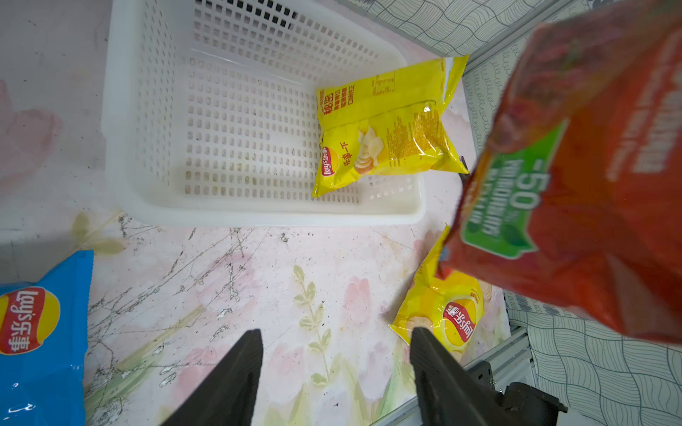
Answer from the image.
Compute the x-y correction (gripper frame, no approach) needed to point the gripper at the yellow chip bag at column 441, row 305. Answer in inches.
6.8 inches to the right / 8.8 inches down
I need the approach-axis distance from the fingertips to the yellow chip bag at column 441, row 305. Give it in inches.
8.7 inches
